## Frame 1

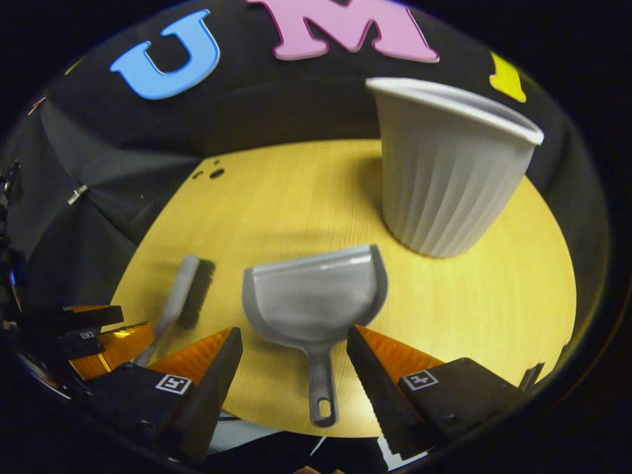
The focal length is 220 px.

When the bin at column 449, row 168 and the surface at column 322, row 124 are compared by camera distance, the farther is the surface at column 322, row 124.
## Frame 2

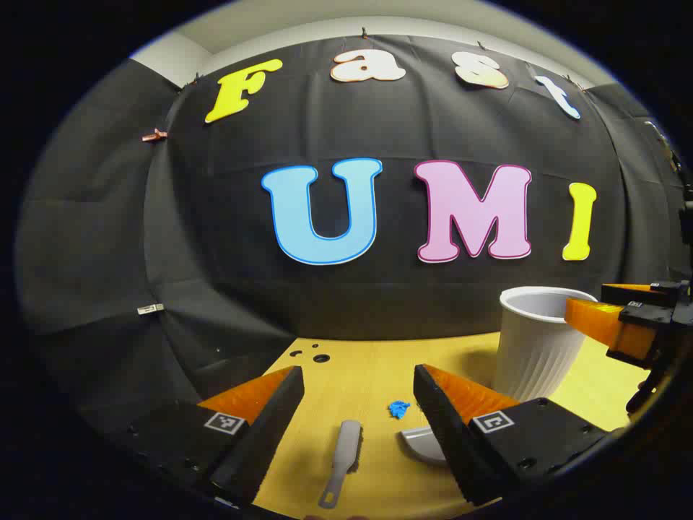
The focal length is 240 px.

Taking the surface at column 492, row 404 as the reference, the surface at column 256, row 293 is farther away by 55.4 cm.
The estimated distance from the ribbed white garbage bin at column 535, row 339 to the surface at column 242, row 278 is 69.7 cm.
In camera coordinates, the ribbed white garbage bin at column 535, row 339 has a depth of 24.2 cm.
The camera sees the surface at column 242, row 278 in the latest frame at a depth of 61.4 cm.
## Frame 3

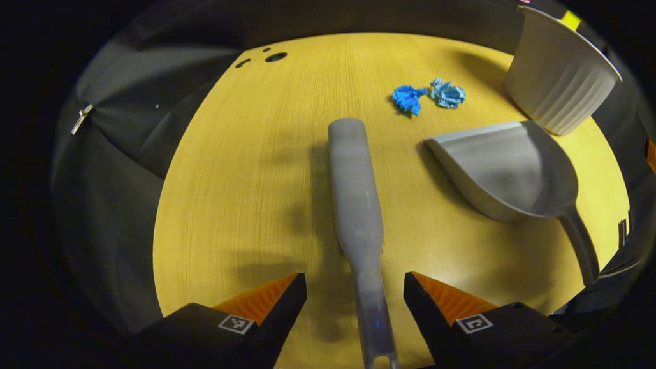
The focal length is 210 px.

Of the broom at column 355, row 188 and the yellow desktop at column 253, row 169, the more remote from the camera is the yellow desktop.
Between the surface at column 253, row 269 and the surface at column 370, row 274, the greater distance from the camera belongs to the surface at column 253, row 269.
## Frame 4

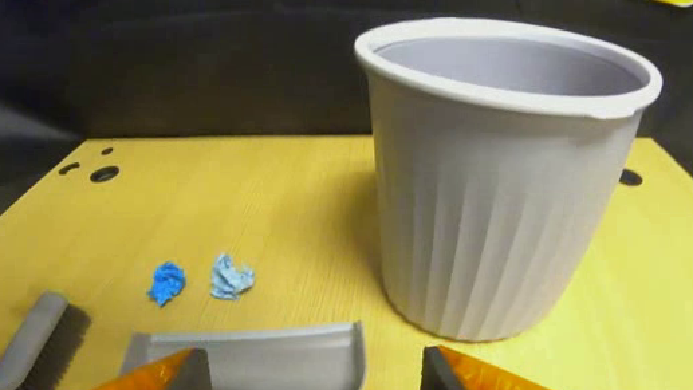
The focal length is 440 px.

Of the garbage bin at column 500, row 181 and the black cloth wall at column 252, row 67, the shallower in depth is the garbage bin.
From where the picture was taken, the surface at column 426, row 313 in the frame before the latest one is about 8.4 cm away.
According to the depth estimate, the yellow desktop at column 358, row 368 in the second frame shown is 55.1 cm from the camera.
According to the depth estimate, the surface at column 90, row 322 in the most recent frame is 36.1 cm from the camera.
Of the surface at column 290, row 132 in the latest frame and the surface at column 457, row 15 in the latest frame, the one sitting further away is the surface at column 290, row 132 in the latest frame.
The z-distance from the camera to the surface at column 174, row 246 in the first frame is 40.3 cm.
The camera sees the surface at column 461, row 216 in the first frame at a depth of 17.7 cm.
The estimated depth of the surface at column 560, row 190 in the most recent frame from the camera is 21.7 cm.
